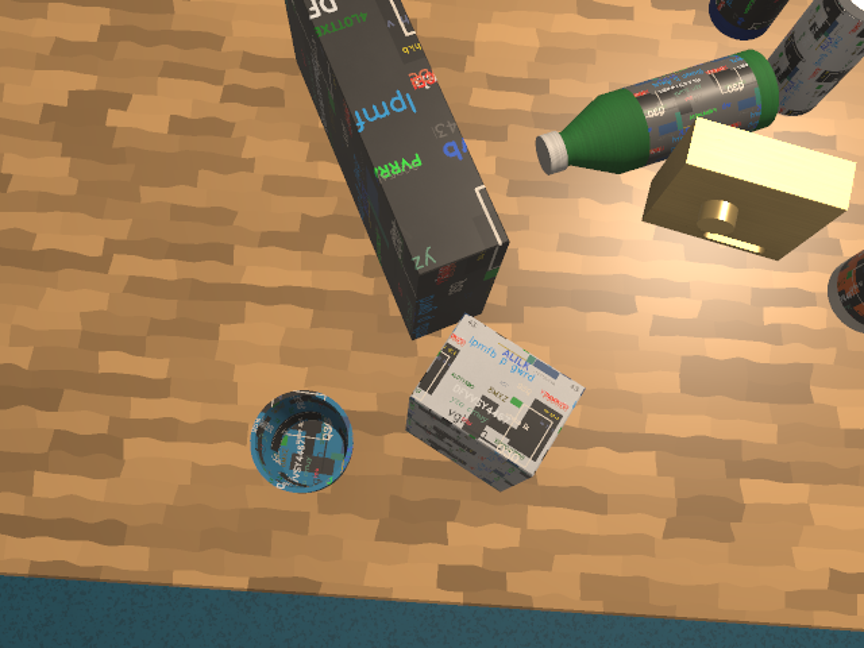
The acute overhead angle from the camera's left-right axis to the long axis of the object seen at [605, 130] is 20 deg.
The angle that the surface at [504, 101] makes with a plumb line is 90 deg.
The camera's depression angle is 75 deg.
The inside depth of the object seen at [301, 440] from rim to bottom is 7.1 centimeters.
